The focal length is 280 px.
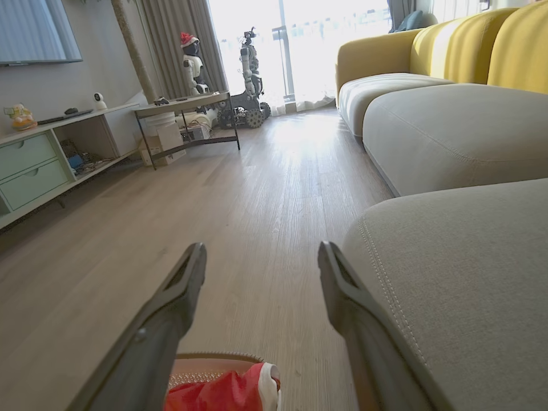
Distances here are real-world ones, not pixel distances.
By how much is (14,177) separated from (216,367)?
1.55 metres

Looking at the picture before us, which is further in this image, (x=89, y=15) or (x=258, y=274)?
(x=89, y=15)

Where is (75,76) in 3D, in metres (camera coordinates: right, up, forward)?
(-1.661, 1.084, 2.257)

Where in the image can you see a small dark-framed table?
[190,101]

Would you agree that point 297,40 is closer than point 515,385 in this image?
No

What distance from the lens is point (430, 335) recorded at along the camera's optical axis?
261 mm

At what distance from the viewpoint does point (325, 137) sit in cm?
229.5

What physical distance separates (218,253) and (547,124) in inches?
39.12

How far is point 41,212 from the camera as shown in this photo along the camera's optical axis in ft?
6.02

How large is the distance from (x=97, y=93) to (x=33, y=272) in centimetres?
190.6

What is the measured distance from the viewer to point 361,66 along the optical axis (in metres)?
2.58

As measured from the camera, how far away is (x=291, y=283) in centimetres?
85.1

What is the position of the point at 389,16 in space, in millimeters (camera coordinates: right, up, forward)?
(1297, 2138, 3223)

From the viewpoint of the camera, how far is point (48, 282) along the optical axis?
1060 millimetres

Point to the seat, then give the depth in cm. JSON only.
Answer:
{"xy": [494, 285], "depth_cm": 27.9}

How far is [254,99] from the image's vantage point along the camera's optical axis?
320.1 cm

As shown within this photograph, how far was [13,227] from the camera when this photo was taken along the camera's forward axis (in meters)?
1.67

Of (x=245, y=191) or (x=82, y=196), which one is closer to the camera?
(x=245, y=191)

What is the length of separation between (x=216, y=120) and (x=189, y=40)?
902 millimetres
